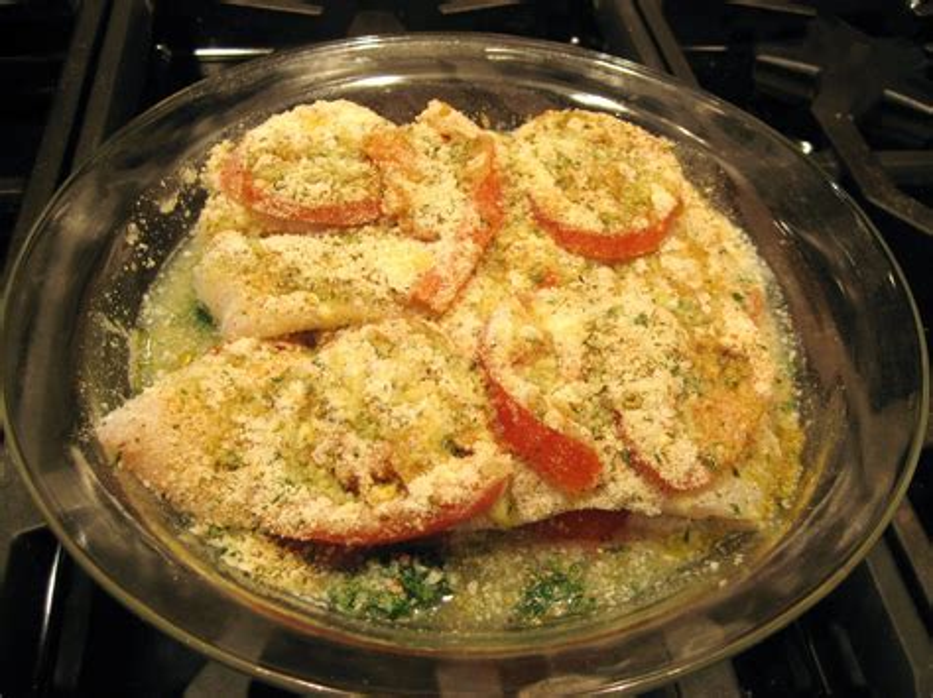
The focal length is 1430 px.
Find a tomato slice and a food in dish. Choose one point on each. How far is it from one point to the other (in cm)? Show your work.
Tomato slice: at (408, 523), depth ≈ 39.9 cm
Food in dish: at (463, 368), depth ≈ 42.9 cm
Difference in the image plane ≈ 4.6 cm
Depth difference = 42.9 - 39.9 = 3.0 cm
Straight-line distance = sqrt(difference in the image plane^2 + depth difference^2) = sqrt(4.6^2 + 3.0^2) = 5.5 cm
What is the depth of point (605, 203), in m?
0.474
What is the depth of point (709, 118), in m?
0.530
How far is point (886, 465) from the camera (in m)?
0.426
